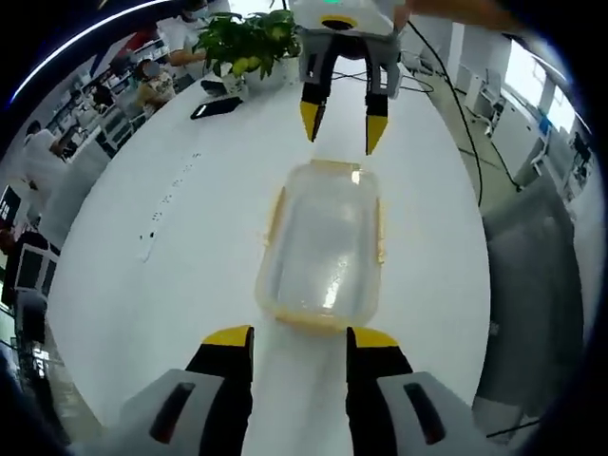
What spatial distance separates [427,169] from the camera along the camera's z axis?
315 millimetres

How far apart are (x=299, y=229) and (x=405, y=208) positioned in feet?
0.542

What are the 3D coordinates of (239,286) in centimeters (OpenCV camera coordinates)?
(-7.8, 6.6, 24.4)

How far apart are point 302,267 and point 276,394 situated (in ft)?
0.537

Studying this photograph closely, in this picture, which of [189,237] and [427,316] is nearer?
[427,316]

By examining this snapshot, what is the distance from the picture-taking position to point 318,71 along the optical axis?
146mm

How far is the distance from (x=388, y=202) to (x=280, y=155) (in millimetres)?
209

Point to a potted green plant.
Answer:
[249, 43]

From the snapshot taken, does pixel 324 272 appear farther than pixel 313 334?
Yes

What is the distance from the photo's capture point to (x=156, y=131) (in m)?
0.523

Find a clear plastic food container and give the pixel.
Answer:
[323, 242]

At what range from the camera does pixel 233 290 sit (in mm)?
243

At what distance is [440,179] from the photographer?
0.993ft

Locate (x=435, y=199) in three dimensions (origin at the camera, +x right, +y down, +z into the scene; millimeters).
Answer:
(228, -59, 281)

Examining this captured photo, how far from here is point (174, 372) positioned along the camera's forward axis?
0.050 m

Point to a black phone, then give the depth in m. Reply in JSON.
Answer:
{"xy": [216, 107], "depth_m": 0.493}

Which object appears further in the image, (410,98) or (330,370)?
(410,98)

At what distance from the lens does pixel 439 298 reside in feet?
0.689

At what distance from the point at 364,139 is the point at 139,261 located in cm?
49.3

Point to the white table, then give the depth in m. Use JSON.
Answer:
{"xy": [171, 247], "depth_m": 0.282}

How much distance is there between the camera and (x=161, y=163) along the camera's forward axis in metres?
0.402
